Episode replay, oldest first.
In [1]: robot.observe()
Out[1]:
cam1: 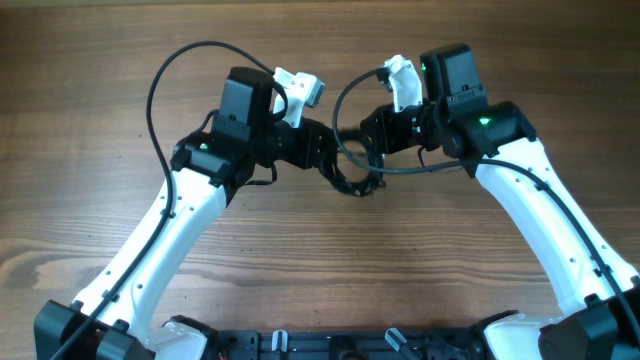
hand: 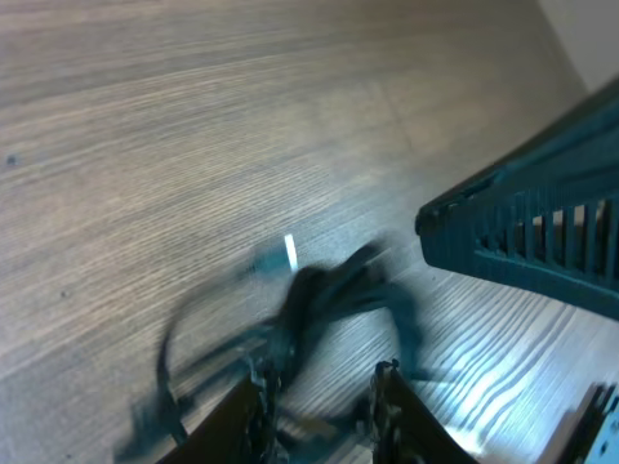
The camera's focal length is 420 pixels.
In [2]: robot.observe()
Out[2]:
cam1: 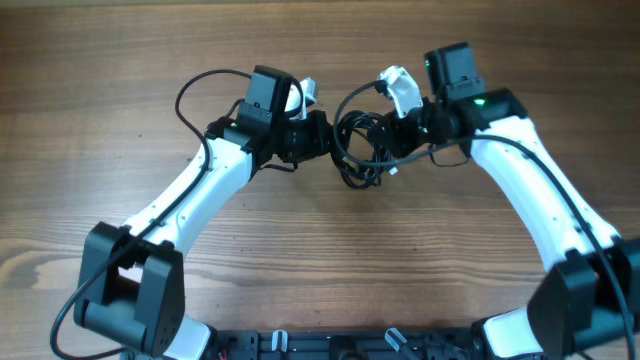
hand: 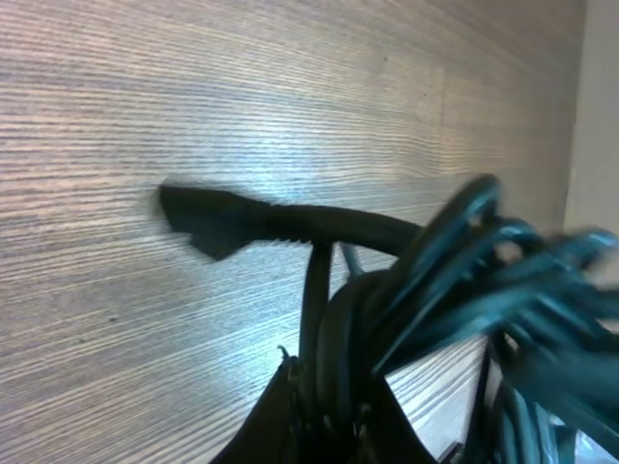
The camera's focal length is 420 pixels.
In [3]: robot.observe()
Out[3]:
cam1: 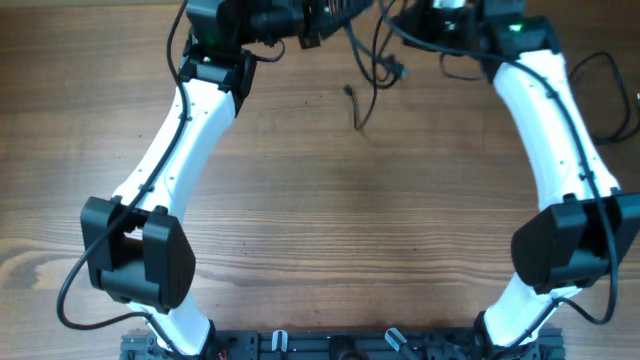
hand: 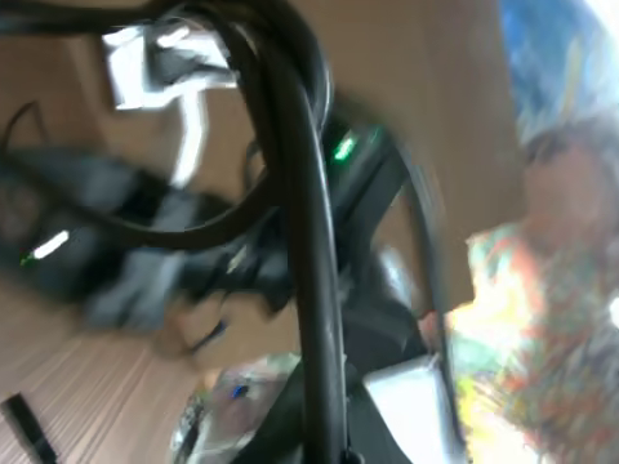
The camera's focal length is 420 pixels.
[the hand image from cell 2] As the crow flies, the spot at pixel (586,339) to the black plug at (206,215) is 7.1 inches.
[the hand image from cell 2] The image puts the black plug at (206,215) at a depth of 9.0 inches.
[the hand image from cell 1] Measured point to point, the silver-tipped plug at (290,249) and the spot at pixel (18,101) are 8.3 inches apart.
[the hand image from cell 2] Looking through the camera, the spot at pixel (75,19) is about 6.9 inches away.
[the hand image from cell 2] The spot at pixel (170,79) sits 8.1 inches from the camera.
